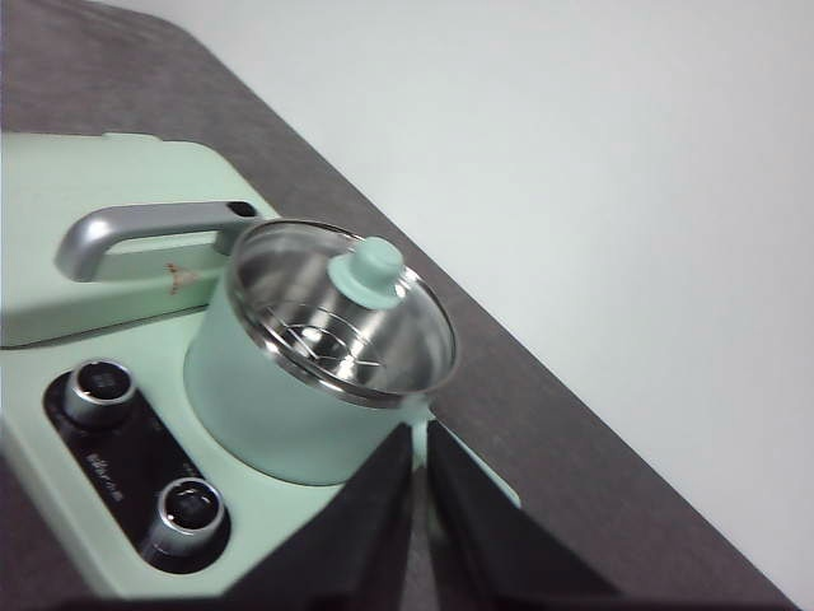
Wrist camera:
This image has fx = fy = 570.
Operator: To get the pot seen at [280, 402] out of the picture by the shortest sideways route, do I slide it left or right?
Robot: Left.
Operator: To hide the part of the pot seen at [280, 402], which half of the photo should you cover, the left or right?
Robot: Left.
